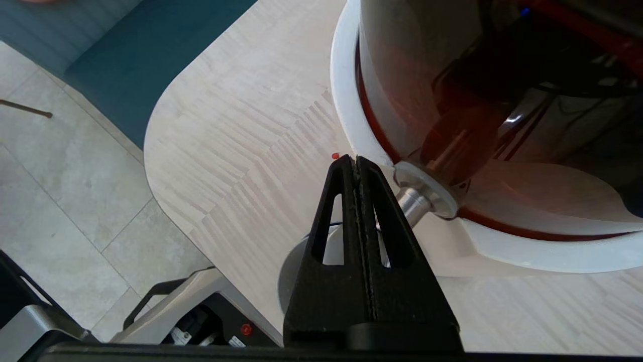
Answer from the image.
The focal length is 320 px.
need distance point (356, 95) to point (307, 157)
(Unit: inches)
Approximately 10.0 inches
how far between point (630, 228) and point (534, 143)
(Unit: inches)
Approximately 2.8 inches
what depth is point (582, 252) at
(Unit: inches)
Approximately 5.0 inches
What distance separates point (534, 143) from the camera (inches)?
Approximately 3.4 inches
